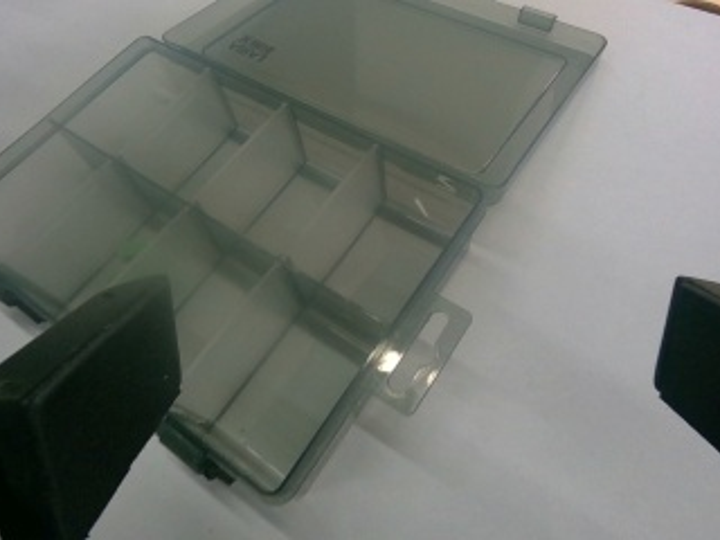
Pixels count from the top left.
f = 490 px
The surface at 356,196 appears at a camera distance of twenty-one centimetres.
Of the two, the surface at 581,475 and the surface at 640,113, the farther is the surface at 640,113.
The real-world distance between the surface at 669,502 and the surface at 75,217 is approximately twenty-six centimetres.
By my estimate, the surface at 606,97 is twenty-five centimetres from the camera.
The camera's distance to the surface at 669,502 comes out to seventeen centimetres.
